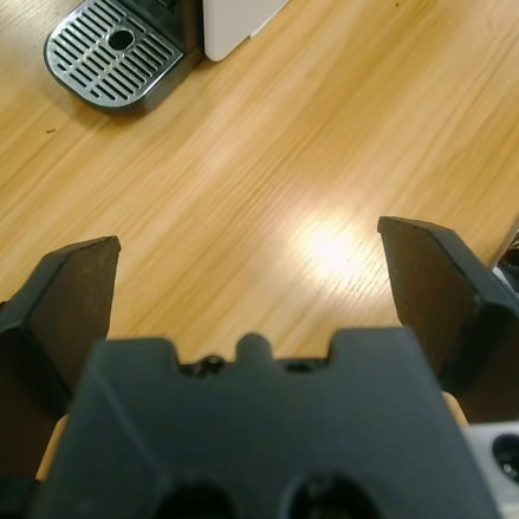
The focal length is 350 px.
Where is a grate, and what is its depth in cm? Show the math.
Location: (104, 52)
Edges: (62, 20), (150, 88)
Apparent span = √((150 - 62)² + (88 - 20)²) = 111 px
True span ≈ 8.4 cm
Depth = focal length × true span / apparent span = 350 × 8.4 / 111 = 26.5 cm
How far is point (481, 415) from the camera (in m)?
0.079
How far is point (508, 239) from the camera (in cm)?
29.0
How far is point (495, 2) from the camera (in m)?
0.326
